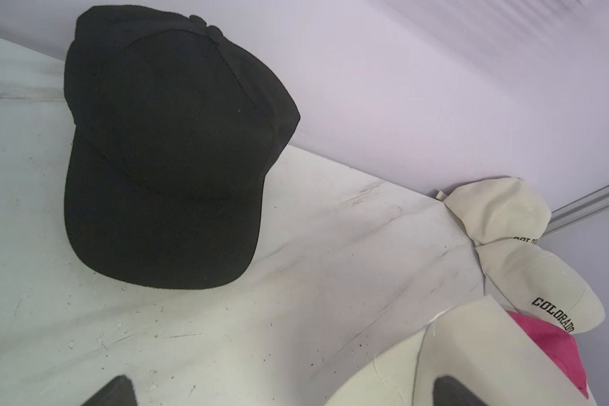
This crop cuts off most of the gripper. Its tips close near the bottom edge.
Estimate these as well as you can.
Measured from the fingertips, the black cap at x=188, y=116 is 212 mm away.
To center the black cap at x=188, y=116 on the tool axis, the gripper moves 80 mm to the left and 49 mm up.
